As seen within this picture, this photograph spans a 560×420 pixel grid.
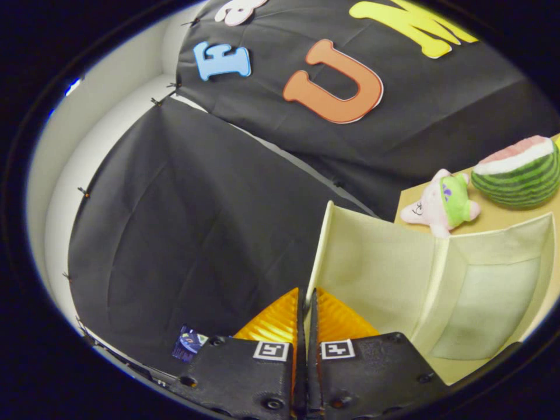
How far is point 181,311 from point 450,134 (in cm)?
129.5

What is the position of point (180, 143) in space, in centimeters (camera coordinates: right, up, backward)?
(-50.5, 37.4, -78.0)

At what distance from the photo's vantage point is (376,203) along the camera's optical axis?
87.4 centimetres

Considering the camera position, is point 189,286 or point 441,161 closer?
point 441,161

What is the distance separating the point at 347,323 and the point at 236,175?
788 mm

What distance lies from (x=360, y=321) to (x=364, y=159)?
2.391ft

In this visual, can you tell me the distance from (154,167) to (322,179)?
2.760 ft

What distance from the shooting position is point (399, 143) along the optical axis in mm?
521

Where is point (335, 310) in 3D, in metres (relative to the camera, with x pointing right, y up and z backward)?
(0.033, -0.074, -0.100)

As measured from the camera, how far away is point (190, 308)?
25.45 inches

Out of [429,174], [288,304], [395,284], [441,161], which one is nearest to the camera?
[288,304]

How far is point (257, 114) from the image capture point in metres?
0.748

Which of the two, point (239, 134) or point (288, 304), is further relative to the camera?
point (239, 134)

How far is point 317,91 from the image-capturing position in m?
0.517

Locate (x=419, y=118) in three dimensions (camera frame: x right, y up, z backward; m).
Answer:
(0.416, 0.335, -0.389)

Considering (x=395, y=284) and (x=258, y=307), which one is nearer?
(x=395, y=284)

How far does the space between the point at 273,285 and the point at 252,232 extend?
27.3 cm

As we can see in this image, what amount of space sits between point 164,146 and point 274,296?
3.161 feet

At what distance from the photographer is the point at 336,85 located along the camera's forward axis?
45.7 centimetres

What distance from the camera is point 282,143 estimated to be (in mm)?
834

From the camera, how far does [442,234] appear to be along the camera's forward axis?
33.6 centimetres

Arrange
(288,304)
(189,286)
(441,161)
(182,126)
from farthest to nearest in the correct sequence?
(182,126) → (189,286) → (441,161) → (288,304)

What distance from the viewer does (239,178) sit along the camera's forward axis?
0.795 metres
